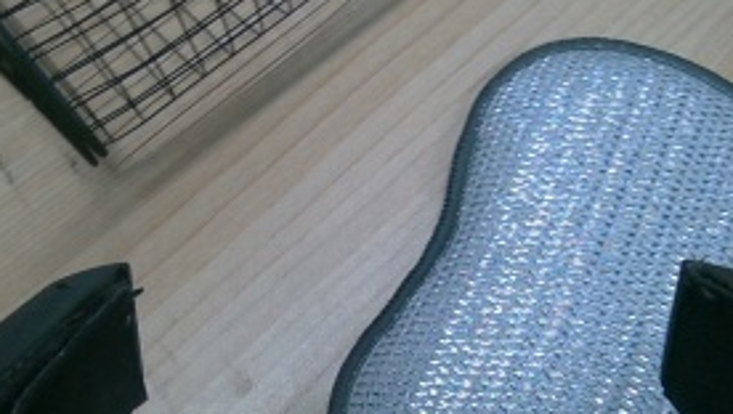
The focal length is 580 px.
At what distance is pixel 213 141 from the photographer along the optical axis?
0.671 ft

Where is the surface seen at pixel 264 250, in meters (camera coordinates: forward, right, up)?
(0.188, -0.034, -0.015)

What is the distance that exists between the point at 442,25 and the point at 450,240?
3.61 inches

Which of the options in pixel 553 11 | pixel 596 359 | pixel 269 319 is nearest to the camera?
pixel 596 359

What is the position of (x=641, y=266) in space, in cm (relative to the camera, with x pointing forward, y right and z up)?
(16.3, 7.6, -1.7)

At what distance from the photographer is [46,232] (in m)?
0.194

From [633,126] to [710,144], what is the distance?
2.3 centimetres

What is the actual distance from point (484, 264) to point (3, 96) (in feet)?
0.622

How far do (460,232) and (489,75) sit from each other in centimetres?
6.9

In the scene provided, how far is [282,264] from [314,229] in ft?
0.051

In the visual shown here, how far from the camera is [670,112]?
0.183 m

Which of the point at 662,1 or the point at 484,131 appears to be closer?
the point at 484,131

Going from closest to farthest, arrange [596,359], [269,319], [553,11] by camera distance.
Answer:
1. [596,359]
2. [269,319]
3. [553,11]

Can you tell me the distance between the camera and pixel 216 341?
178 mm

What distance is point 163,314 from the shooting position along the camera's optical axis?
182mm

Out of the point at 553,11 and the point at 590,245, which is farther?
the point at 553,11

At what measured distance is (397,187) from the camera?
195 mm

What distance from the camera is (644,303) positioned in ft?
0.523

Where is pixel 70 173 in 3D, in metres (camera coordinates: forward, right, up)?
(0.203, -0.106, 0.012)

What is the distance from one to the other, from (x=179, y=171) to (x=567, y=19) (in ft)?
0.496

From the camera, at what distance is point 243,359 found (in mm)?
176

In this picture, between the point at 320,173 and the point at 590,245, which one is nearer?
the point at 590,245

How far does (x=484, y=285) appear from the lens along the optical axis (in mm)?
163
